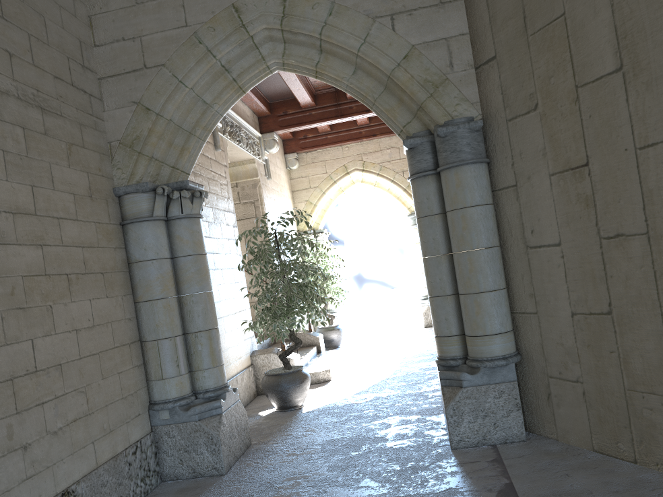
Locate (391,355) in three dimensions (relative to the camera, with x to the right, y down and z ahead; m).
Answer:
(0.68, 1.23, 6.78)

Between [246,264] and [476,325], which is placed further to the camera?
[246,264]

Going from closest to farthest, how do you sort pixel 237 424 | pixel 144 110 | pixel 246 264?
pixel 144 110, pixel 237 424, pixel 246 264

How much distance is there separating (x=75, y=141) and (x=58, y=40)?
0.54 m

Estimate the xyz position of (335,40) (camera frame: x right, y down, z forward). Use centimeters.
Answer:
(2, -115, 336)

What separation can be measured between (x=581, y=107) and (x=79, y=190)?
2479mm

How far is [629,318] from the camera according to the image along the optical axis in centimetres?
257

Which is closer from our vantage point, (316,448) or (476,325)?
(476,325)

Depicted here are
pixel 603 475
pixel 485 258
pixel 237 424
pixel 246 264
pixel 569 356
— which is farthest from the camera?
pixel 246 264

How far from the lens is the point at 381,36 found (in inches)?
131

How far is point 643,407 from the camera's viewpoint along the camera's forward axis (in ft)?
8.39

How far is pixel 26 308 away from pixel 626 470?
2686 millimetres

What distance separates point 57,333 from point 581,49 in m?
2.66

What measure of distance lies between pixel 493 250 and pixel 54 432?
2.31 metres

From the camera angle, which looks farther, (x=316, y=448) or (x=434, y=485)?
(x=316, y=448)

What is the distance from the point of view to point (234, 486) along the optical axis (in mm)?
3147

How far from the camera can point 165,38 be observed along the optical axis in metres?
3.48

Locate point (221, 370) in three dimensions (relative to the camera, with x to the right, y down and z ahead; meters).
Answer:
(-0.68, 0.75, 3.64)

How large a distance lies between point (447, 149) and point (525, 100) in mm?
469

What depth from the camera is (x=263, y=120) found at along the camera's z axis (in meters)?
7.70

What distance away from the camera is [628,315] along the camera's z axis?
2.57 meters

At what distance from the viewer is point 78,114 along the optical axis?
324 centimetres

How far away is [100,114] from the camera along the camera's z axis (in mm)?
3481
